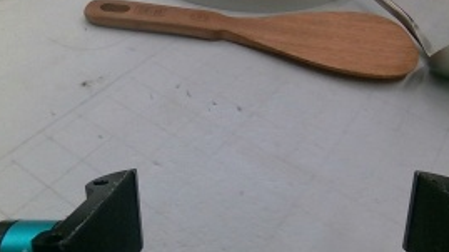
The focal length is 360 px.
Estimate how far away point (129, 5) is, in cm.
24.6
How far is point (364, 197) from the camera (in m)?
0.172
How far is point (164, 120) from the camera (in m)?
0.193
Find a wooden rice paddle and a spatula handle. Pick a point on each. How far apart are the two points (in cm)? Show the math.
Wooden rice paddle: pixel (353, 44), depth ≈ 24.1 cm
Spatula handle: pixel (112, 12), depth ≈ 24.1 cm
Gap across the image ≈ 16.2 cm
Depth gap = 24.1 − 24.1 = 0.0 cm
Straight-line distance = √(gap across the image² + depth gap²) = √(16.2² + 0.0²) = 16.2 cm
